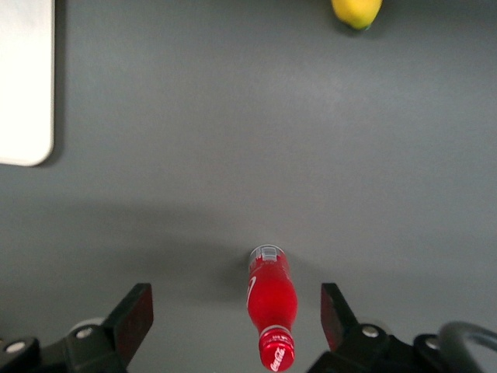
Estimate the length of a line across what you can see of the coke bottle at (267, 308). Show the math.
True size ≈ 4.9 cm
Endpoints: (247, 308), (297, 308)
Apparent size = 297 - 247 = 50 px
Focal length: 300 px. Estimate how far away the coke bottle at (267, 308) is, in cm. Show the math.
Distance = focal length · true size / apparent size = 300 · 4.9 / 50 = 29.4 cm
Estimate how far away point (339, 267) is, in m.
0.41
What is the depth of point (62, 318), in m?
0.42
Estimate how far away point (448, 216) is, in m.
0.40
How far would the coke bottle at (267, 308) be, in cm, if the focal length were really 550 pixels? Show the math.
Distance = focal length · true size / apparent size = 550 · 4.9 / 50 = 53.9 cm
